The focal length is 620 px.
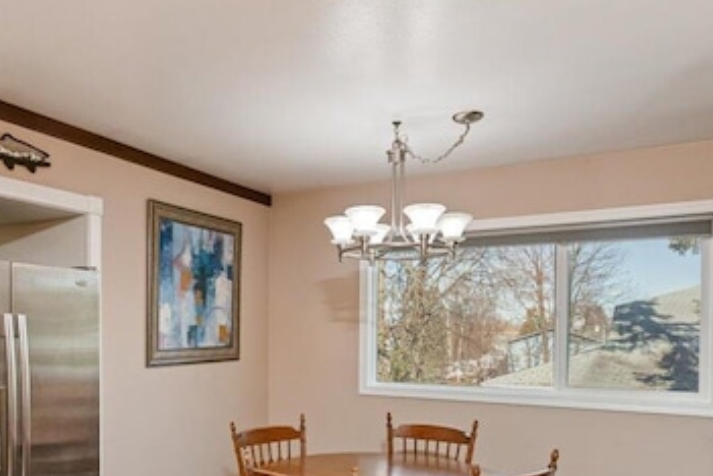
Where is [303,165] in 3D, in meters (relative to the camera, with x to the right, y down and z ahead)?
(-0.35, -0.43, 3.93)

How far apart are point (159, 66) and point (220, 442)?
259 centimetres

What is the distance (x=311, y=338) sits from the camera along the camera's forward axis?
4489 mm

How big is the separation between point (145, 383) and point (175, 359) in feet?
0.95

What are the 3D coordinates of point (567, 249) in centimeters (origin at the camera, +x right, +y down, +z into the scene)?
(123, 9, 404)

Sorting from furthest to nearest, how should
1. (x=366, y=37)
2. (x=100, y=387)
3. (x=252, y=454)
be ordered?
(x=252, y=454), (x=100, y=387), (x=366, y=37)

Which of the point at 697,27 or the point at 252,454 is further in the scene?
the point at 252,454

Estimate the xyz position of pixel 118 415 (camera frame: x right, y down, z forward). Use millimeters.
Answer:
(-1284, 962, 3129)

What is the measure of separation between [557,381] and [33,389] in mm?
2986

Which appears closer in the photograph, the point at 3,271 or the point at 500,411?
the point at 3,271

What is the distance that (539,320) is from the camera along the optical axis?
160 inches

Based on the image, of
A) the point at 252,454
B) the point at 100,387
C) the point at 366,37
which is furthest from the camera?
the point at 252,454

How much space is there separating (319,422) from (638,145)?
2585 mm

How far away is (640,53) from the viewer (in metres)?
2.54

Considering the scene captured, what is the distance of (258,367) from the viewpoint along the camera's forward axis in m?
4.47

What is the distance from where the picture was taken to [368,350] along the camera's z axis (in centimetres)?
434

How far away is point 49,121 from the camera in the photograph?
2.85m

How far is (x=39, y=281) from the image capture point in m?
2.59

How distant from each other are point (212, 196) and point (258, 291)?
2.78 feet

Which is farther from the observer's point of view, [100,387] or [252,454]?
[252,454]

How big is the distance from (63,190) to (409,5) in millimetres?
1849

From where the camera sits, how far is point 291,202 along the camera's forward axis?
15.3 ft

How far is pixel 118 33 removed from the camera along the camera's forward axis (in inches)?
82.7
